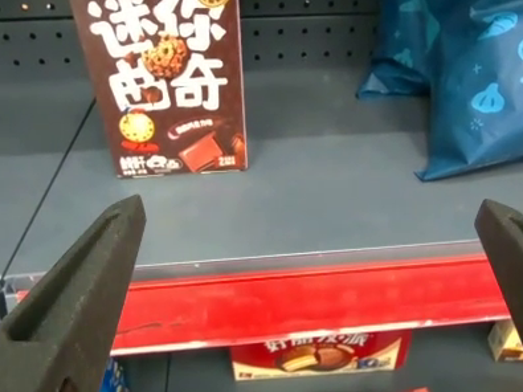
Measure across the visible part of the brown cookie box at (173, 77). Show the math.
Actual size: about 9.4 cm
Opposite edges: (91, 82), (241, 74)
Apparent size = sqrt((241 - 91)^2 + (82 - 74)^2) = 150 px
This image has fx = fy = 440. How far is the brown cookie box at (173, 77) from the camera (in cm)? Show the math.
Distance = focal length * actual size / apparent size = 440 * 9.4 / 150 = 27.6 cm
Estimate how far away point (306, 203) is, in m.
0.285
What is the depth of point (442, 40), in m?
0.320
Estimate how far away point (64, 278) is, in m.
0.088
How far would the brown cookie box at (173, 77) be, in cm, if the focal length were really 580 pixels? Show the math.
Distance = focal length * actual size / apparent size = 580 * 9.4 / 150 = 36.3 cm
